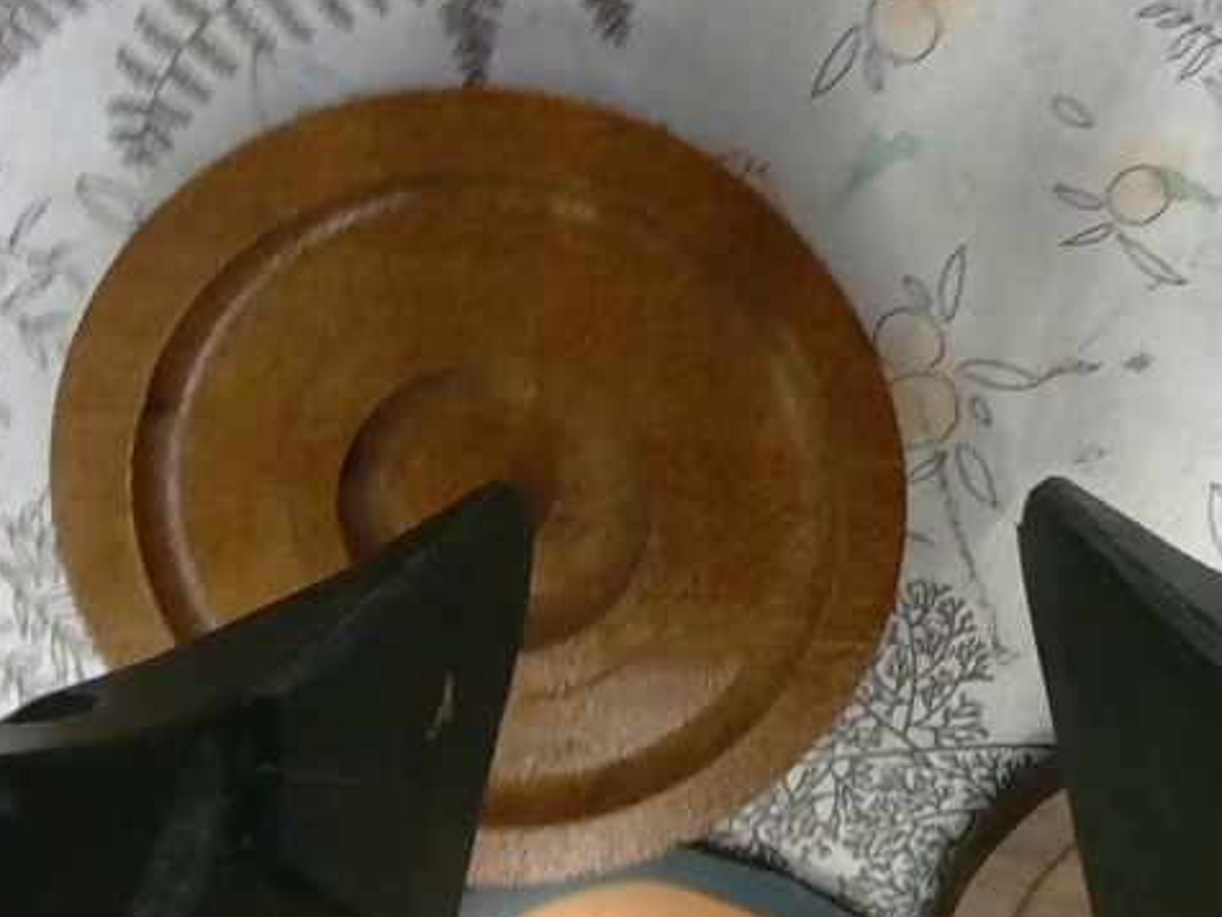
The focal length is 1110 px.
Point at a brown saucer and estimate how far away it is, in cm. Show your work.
Location: (463, 291)
Endpoints: (133, 242), (855, 679)
Size in the image = sqrt((855 - 133)^2 + (679 - 242)^2) = 844 px
Physical size: about 10.7 cm
Depth = focal length * physical size / size in the image = 1110 * 10.7 / 844 = 14.1 cm
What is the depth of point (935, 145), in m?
0.147
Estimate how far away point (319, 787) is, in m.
0.082
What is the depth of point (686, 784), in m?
0.154
